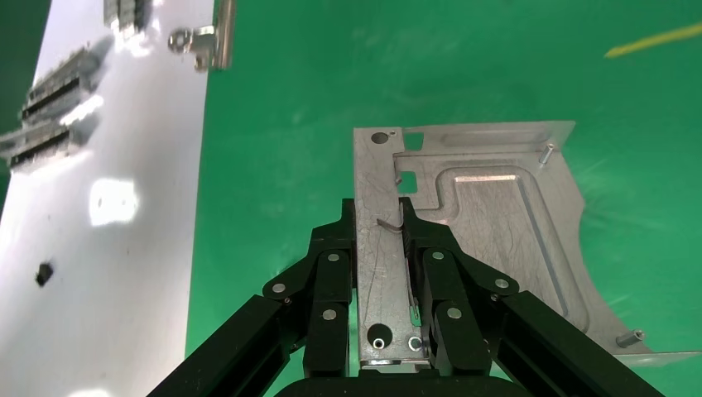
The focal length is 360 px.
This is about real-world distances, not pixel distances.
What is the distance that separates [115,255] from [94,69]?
27.6cm

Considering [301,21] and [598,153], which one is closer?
[598,153]

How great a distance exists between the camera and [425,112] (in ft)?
0.809

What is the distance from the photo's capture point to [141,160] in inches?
17.24

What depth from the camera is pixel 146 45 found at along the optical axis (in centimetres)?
48.5

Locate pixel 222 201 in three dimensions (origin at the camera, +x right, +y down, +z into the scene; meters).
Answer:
(-0.099, -0.001, 0.274)

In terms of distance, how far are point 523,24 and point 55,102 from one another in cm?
59.0

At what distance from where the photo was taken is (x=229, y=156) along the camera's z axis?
28.2 centimetres

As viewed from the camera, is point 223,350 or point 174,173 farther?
point 174,173

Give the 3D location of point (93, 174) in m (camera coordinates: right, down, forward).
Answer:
(-0.332, -0.036, 0.460)

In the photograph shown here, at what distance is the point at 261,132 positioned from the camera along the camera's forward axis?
0.280m

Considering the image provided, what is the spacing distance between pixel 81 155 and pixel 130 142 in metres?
0.085

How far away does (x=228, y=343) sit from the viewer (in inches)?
3.47

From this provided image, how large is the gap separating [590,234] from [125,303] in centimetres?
45.4

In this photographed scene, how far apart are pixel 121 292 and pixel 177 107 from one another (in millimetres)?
227

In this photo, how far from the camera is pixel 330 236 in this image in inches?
5.30

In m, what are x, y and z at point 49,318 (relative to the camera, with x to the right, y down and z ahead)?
(-0.378, 0.144, 0.446)

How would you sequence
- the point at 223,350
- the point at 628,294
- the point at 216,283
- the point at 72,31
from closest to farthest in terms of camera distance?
the point at 223,350
the point at 628,294
the point at 216,283
the point at 72,31

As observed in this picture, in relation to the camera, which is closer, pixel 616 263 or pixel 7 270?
pixel 616 263

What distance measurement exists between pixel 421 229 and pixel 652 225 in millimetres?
143

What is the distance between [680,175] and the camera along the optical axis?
0.624 ft

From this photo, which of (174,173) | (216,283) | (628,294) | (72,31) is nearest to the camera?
(628,294)

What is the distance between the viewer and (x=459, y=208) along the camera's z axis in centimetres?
17.9
